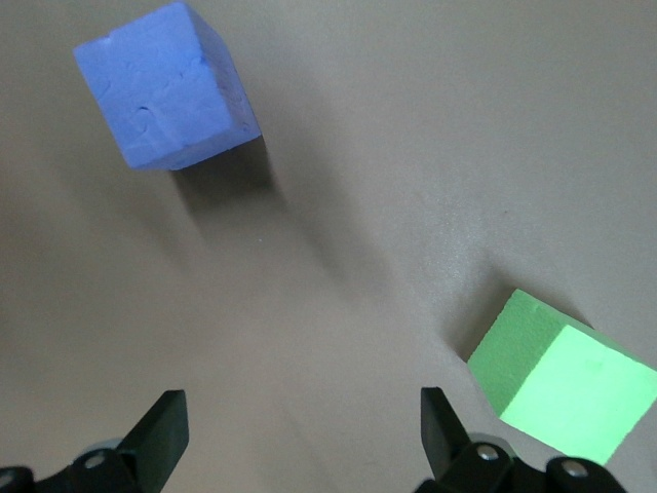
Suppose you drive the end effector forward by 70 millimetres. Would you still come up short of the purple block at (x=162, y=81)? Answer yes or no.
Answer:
no
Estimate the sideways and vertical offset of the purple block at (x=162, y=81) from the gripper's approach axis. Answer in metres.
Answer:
0.068 to the left and 0.135 up
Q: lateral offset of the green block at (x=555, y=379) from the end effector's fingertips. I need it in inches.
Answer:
4.9 to the right
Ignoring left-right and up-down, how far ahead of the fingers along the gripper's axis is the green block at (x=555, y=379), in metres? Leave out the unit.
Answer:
0.032
